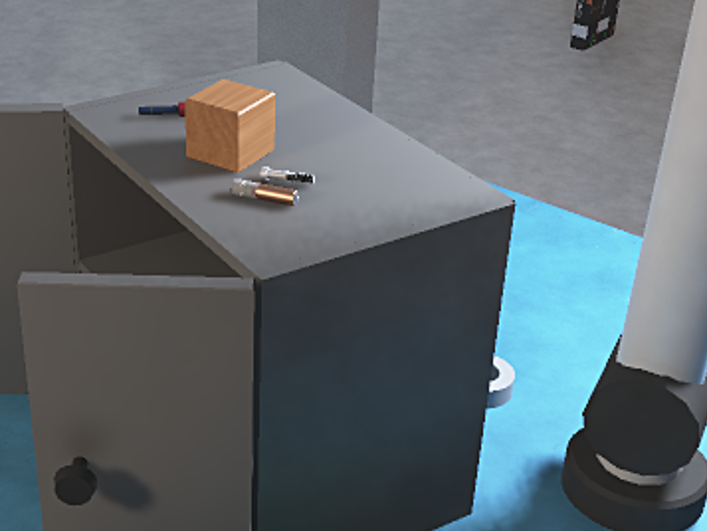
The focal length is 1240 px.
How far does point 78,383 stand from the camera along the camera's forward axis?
2.465 ft

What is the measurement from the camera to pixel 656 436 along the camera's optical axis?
0.915 m

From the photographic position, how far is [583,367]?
3.769ft

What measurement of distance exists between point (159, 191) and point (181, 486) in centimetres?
19.6

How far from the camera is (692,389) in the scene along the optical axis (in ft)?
2.983

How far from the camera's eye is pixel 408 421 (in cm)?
87.0

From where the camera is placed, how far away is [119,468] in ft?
2.581

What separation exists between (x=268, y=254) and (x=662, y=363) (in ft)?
1.032

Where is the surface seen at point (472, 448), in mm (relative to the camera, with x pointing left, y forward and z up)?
(-87, 928, -136)

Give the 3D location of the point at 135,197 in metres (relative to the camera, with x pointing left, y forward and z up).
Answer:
(0.177, 0.998, 0.056)

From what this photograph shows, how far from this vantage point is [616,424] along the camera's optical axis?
92.4cm

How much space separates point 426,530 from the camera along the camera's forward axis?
94.3cm

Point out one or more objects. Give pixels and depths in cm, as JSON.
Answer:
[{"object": "battery", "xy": [264, 193], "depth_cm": 81.1}, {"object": "block", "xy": [230, 125], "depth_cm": 83.5}]
